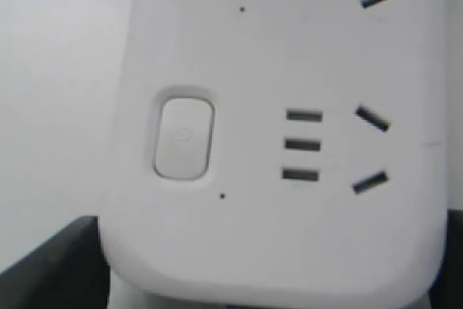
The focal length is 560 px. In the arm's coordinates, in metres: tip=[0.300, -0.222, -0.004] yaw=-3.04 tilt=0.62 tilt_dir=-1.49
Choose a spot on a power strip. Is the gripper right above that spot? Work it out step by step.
Power strip: at (276, 178)
Spot straight below the gripper: (273, 276)
Gap right in the picture ≈ 0.000 m
Gap up in the picture ≈ 0.018 m
Picture right, in the arm's axes = (cos(yaw), sin(yaw)) = (cos(-3.04), sin(-3.04)) = (-0.995, -0.101)
Picture up, in the arm's axes = (-sin(yaw), cos(yaw)) = (0.101, -0.995)
Move = gap right × picture right + gap up × picture up = 0.000 × (-0.995, -0.101) + 0.018 × (0.101, -0.995) = (0.002, -0.018) m
Goal = tip + move = (0.300, -0.222) + (0.002, -0.018) = (0.302, -0.240) m
Length of the move = √(0.002² + (-0.018)²) = 0.018 m
Lined up (within 0.02 m)? 0.018 < 0.02, so yes
